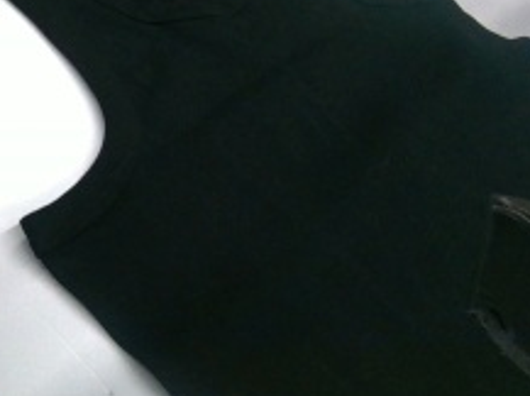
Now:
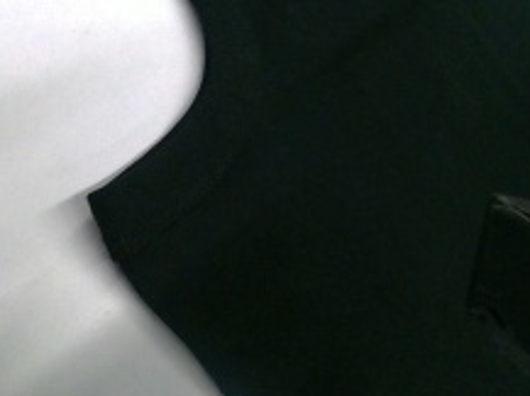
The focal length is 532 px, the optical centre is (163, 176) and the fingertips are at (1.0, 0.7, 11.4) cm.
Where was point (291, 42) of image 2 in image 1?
[165, 117]
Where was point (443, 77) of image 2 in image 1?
[278, 127]
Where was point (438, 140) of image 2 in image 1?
[270, 170]
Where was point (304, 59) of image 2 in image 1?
[173, 127]
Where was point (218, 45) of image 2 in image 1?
[112, 124]
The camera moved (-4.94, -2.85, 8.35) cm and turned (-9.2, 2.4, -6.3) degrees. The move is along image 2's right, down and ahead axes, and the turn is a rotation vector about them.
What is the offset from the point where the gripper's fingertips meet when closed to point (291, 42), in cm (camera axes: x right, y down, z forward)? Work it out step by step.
Same point in image 1: (165, 117)
Lens distortion: small
Corrected for the turn = (165, 117) rotated by (9.2, -2.4, 6.3) degrees = (154, 28)
Shift in x = 154 - 291 = -137 px
Pixels from centre = 154 - 163 = -9 px
Depth = (focal length * move right - pixels from centre * move ahead) / shift = (532 * (-4.94) - (-9) * 8.35) / (-137) = (-2628.08 - (-75.15)) / (-137) = -2552.93 / (-137) = 18.6 cm
Right of the camera = (x - centre x) * depth / focal length = (291 - 163) * 18.6 / 532 = 4.5 cm
Down from the camera = (y - centre y) * depth / focal length = (42 - 176) * 18.6 / 532 = -4.7 cm
From the fingertips = (right, down, depth) - fingertips = (4.5, -4.7, 18.6) - (1.0, 0.7, 11.4) = (3.5, -5.4, 7.2) cm
Between the fingers? no
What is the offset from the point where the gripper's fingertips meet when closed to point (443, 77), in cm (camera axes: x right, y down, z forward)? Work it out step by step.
Same point in image 1: (278, 127)
Lens distortion: small
Corrected for the turn = (278, 127) rotated by (9.2, -2.4, 6.3) degrees = (267, 52)
Shift in x = 267 - 443 = -176 px
Pixels from centre = 267 - 163 = 104 px
Depth = (focal length * move right - pixels from centre * move ahead) / shift = (532 * (-4.94) - 104 * 8.35) / (-176) = (-2628.08 - 868.4) / (-176) = -3496.48 / (-176) = 19.9 cm
Right of the camera = (x - centre x) * depth / focal length = (443 - 163) * 19.9 / 532 = 10.5 cm
Down from the camera = (y - centre y) * depth / focal length = (77 - 176) * 19.9 / 532 = -3.7 cm
From the fingertips = (right, down, depth) - fingertips = (10.5, -3.7, 19.9) - (1.0, 0.7, 11.4) = (9.5, -4.4, 8.5) cm
Between the fingers? no
